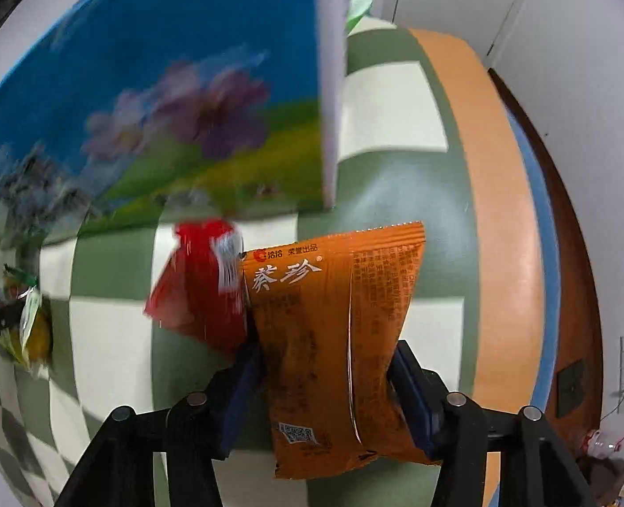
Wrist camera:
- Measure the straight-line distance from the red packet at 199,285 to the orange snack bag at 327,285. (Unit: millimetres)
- Approximately 48 mm
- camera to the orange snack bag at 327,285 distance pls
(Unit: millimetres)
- Approximately 84 mm
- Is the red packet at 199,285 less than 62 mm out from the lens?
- No
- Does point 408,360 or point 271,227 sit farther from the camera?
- Point 271,227
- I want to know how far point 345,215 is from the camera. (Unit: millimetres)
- Approximately 123 mm
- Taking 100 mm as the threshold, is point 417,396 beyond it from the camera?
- No
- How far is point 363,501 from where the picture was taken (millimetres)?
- Approximately 91 mm
